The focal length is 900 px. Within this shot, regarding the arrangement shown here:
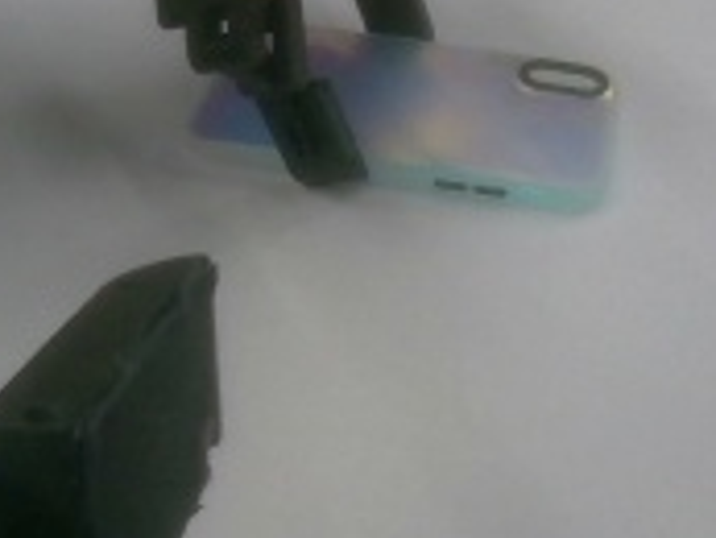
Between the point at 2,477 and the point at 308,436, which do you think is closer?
the point at 2,477

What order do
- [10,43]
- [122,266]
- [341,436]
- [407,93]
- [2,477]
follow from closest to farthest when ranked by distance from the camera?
1. [2,477]
2. [341,436]
3. [122,266]
4. [407,93]
5. [10,43]

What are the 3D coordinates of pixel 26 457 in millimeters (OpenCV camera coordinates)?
(-24, 14, 69)

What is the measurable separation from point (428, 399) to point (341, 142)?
0.290 ft

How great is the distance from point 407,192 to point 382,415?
93 millimetres

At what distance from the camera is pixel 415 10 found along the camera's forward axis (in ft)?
1.123

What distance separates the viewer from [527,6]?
1.279ft

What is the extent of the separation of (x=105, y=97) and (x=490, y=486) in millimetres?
222

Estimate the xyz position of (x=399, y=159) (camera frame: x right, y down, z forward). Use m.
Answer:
(0.015, -0.038, 0.307)

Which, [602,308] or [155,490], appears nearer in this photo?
[155,490]

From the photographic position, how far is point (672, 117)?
1.080 feet

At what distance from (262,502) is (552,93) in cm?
19.1

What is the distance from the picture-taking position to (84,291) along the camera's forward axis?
11.02 inches

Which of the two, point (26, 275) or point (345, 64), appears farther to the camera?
point (345, 64)

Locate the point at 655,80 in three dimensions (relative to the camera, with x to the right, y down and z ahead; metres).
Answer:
(0.118, -0.075, 0.347)

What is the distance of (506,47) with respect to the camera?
1.205 ft

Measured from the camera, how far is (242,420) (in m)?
0.241

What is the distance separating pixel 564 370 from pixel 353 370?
5.8 centimetres

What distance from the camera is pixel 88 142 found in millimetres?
334

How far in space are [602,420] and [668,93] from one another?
16.3cm

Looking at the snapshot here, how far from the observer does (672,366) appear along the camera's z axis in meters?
0.245

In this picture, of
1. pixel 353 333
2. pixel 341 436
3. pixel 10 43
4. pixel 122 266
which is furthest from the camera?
pixel 10 43

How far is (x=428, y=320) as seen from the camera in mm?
262
